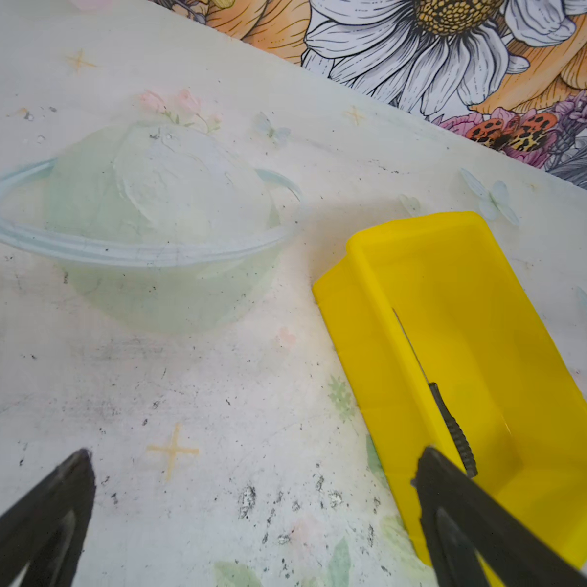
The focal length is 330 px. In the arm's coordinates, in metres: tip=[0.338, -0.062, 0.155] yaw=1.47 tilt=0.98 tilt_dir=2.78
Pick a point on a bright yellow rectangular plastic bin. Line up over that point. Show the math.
Bright yellow rectangular plastic bin: pixel (427, 265)
Spot straight below the gripper: (174, 467)
Offset right in the image ≈ 0.258 m
Offset up in the image ≈ 0.184 m
Image right, in the arm's axes = (cos(yaw), sin(yaw)) = (cos(1.47), sin(1.47)) = (0.101, 0.995)
Image up, in the arm's axes = (-sin(yaw), cos(yaw)) = (-0.995, 0.101)
Move = offset right × image right + offset up × image up = 0.258 × (0.101, 0.995) + 0.184 × (-0.995, 0.101) = (-0.157, 0.275) m
Goal = tip + move = (0.338, -0.062) + (-0.157, 0.275) = (0.181, 0.213) m
Distance to move = √((-0.157)² + 0.275²) = 0.317 m
Lined up before the move (within 0.02 m)? 0.317 ≥ 0.02, so no
